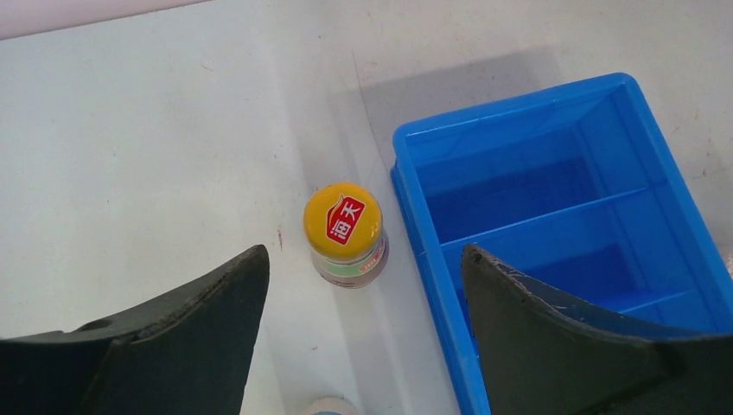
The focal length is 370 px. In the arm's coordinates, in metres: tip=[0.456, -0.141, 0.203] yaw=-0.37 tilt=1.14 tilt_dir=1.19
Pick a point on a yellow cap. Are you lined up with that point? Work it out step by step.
Yellow cap: pixel (343, 224)
Where the gripper would land if lowered straight down: (364, 254)
Offset right in the image ≈ -0.009 m
Offset up in the image ≈ 0.012 m
Image right, in the arm's axes = (cos(yaw), sin(yaw)) = (cos(-0.37), sin(-0.37)) = (0.932, -0.362)
Image up, in the arm's axes = (-sin(yaw), cos(yaw)) = (0.362, 0.932)
Move = offset right × image right + offset up × image up = -0.009 × (0.932, -0.362) + 0.012 × (0.362, 0.932) = (-0.004, 0.014) m
Target = tip + move = (0.456, -0.141) + (-0.004, 0.014) = (0.452, -0.127) m
Distance to move = √((-0.004)² + 0.014²) = 0.015 m
Lined up (within 0.02 m)? 0.015 < 0.02, so yes
